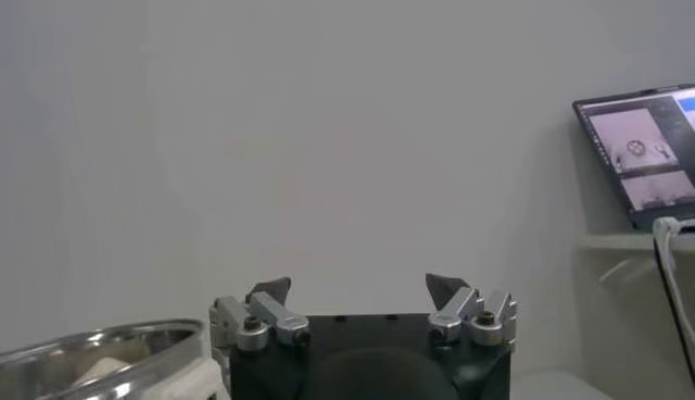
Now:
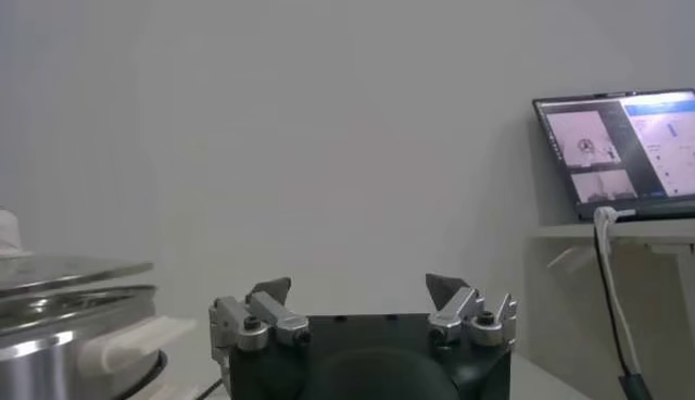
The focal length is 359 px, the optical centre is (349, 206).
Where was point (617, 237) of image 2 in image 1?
[681, 251]
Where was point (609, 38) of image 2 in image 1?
[656, 28]
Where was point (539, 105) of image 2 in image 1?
[580, 108]
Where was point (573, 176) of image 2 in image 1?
[624, 181]
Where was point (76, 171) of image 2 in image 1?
[118, 202]
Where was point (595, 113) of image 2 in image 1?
[645, 111]
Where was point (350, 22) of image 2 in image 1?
[375, 37]
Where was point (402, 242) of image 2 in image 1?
[440, 259]
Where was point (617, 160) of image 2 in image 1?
[673, 160]
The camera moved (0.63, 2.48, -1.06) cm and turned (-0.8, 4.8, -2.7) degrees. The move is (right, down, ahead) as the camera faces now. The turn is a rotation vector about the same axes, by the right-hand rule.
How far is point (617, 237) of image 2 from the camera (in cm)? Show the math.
In image 1: (681, 251)
Lens distortion: small
Corrected for the turn = (681, 251) rotated by (0.8, -4.8, 2.7) degrees = (626, 257)
Shift in y = 257 − 237 = 20 px
Pixels from centre = 257 − 206 = 51 px
Depth = (focal length × move down − pixels from centre × move ahead) ÷ shift = (359 × 2.48 − 51 × (-1.06)) ÷ 20 = (890.32 − (-54.06)) ÷ 20 = 944.38 ÷ 20 = 47.2 cm
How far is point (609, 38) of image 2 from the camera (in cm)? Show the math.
In image 1: (656, 28)
Lens distortion: small
Corrected for the turn = (656, 28) rotated by (0.8, -4.8, 2.7) degrees = (616, 47)
Shift in y = 47 − 38 = 9 px, too small to triangulate
Depth ≈ 73.3 cm
